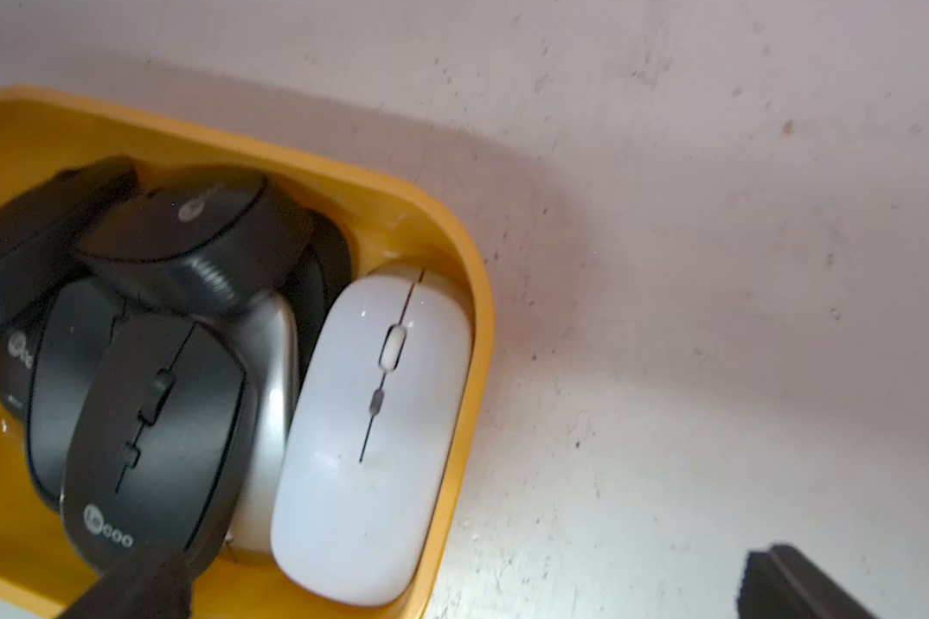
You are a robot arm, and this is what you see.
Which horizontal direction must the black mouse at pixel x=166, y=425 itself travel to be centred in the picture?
Right
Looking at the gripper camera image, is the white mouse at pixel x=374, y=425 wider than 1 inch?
Yep
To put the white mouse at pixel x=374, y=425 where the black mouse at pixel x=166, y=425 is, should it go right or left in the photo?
Left
